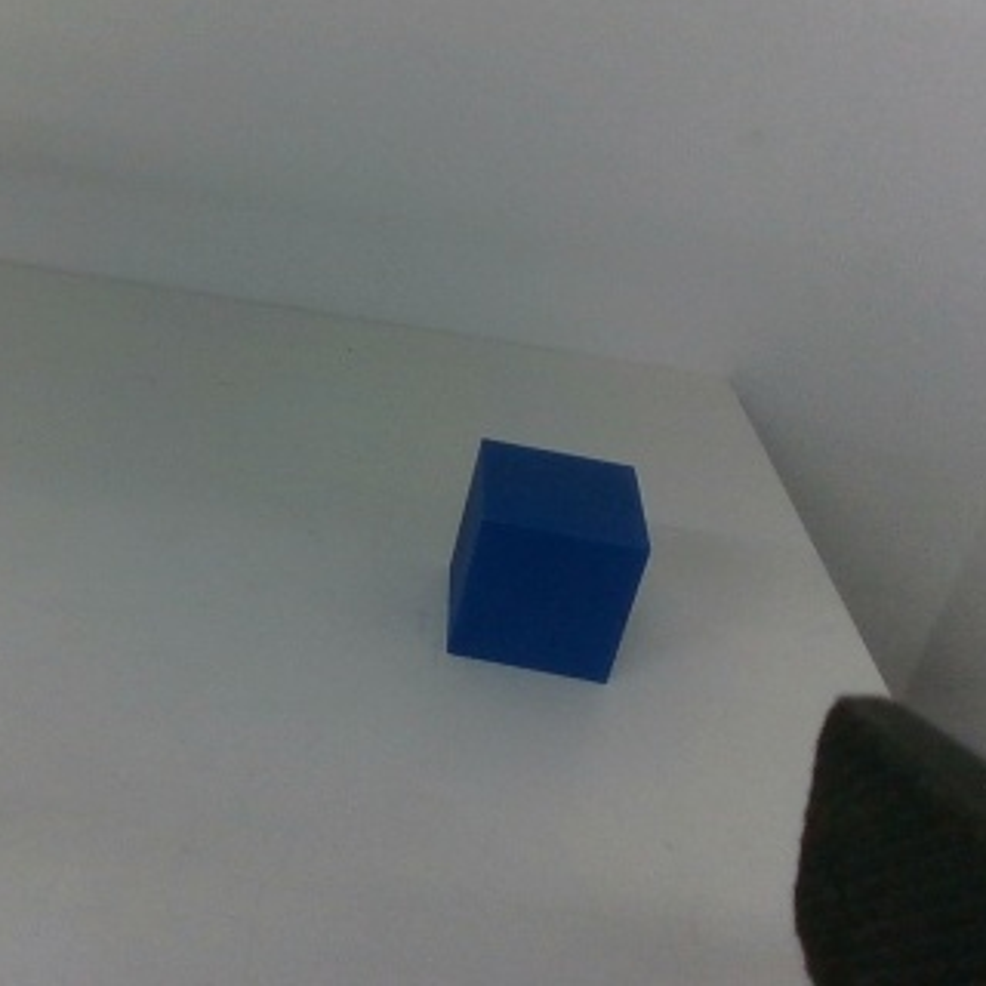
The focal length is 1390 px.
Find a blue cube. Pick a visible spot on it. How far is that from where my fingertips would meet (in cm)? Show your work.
Where the fingertips would meet: pixel (386, 800), depth ≈ 11.9 cm
Blue cube: pixel (550, 553), depth ≈ 39.5 cm
Ahead = object depth - fingertip depth = 39.5 - 11.9 = 27.6 cm
Right of the fingertips ≈ 6.2 cm
Down from the fingertips ≈ 0.4 cm
Distance = √(ahead² + right² + down²) = √(27.6² + 6.2² + 0.4²) = 28.3 cm
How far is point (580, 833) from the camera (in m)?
0.377
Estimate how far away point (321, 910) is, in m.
0.339
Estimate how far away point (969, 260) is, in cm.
62.7
